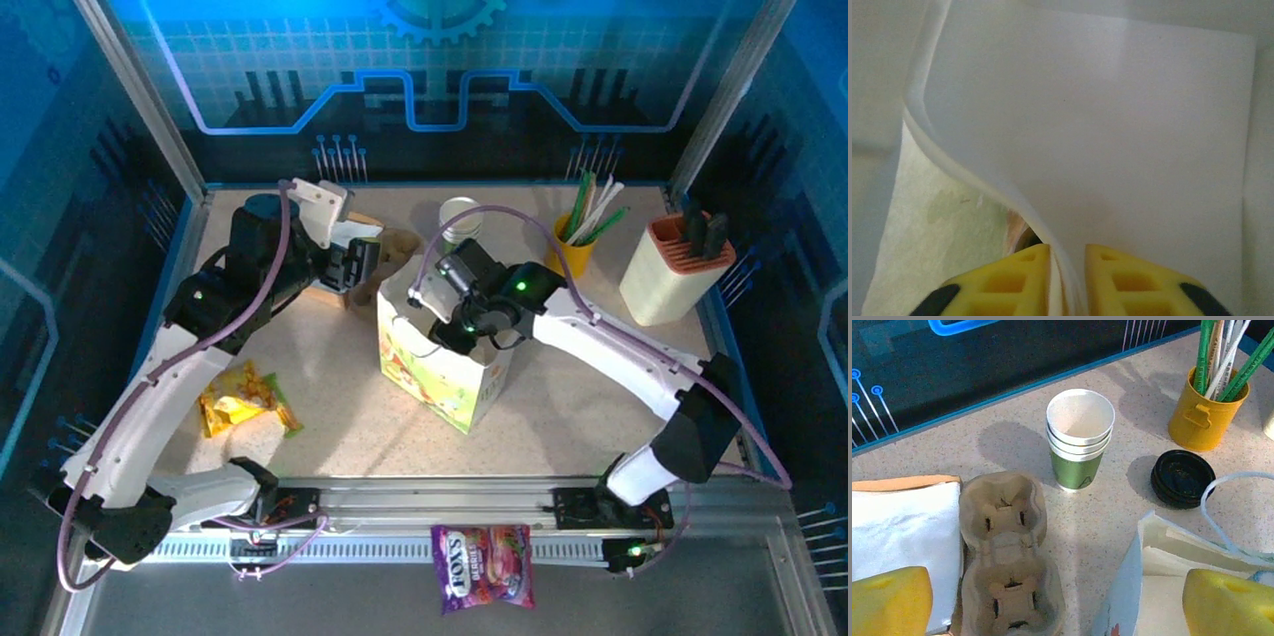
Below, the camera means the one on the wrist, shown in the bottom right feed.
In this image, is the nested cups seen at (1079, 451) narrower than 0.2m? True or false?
true

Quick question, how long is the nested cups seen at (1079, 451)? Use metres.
0.148m

